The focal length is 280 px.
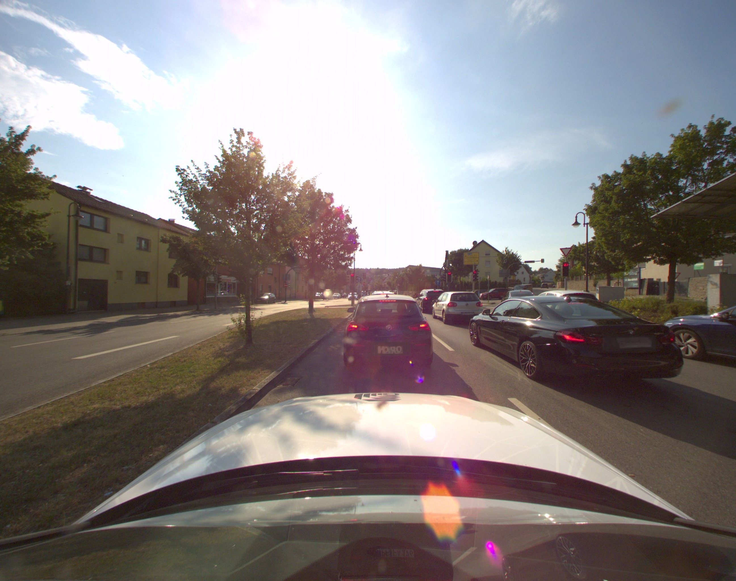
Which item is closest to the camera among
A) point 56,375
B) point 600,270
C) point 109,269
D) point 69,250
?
point 56,375

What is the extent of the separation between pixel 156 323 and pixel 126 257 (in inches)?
442

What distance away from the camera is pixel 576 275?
2540 inches

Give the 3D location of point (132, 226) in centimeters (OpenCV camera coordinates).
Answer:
(-1894, -485, 2168)

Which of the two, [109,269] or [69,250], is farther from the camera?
[109,269]

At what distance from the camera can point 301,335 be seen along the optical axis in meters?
8.67

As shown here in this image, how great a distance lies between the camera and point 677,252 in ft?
40.6

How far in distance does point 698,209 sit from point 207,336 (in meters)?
18.0

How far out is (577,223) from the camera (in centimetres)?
1932

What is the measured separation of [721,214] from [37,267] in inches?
1300

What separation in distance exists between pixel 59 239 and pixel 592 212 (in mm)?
31796

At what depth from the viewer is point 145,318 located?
1688 cm

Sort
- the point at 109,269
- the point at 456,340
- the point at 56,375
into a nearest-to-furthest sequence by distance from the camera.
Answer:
the point at 56,375, the point at 456,340, the point at 109,269

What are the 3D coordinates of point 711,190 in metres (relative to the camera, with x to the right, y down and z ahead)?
(10.65, -3.06, 8.67)

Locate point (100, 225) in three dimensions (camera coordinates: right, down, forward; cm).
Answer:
(-1951, -444, 1967)

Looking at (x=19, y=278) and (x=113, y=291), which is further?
(x=113, y=291)

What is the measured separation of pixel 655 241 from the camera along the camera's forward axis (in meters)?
12.2

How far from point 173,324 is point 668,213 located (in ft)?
70.0

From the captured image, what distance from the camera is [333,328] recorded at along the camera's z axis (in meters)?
10.6

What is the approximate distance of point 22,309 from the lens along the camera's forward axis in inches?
598

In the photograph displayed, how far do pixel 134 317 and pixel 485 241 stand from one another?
67854 millimetres

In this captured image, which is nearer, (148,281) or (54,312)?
(54,312)

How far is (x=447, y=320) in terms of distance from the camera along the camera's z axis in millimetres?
12388
